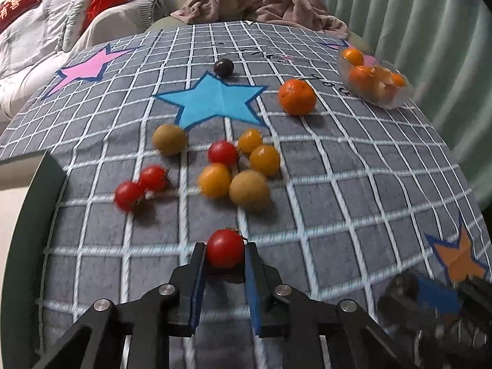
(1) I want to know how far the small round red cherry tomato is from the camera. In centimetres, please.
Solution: 10.9 cm
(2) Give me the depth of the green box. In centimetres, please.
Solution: 13.6 cm
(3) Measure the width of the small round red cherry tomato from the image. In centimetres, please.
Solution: 2.0 cm
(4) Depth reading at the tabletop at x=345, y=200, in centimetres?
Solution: 14.6 cm
